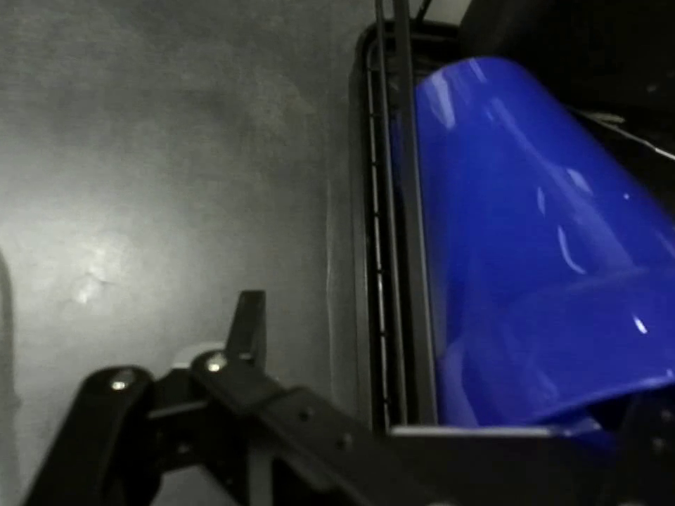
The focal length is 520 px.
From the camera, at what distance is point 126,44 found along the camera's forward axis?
0.287 metres

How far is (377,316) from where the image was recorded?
23.4 cm

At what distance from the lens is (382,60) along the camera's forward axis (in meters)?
0.253

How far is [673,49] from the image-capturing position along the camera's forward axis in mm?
231

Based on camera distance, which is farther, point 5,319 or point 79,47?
point 79,47

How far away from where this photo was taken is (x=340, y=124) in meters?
0.303

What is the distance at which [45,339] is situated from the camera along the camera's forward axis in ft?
0.747

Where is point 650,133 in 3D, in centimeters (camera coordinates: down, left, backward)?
(-6.4, -16.7, -28.5)

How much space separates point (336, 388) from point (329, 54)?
0.200 metres

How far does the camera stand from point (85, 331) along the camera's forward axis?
0.233m

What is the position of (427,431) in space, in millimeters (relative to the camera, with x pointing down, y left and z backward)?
(34, -17, -97)

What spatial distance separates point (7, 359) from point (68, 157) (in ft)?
0.339

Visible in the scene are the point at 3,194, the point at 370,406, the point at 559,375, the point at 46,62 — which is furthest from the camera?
the point at 46,62

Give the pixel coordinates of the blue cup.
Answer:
(530,204)

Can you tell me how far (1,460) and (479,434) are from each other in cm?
20.9

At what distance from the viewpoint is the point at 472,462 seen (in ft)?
0.290

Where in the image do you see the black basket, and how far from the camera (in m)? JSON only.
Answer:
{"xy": [415, 211], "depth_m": 0.167}

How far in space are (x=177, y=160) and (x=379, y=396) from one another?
0.159 metres

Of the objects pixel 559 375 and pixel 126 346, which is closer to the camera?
pixel 559 375
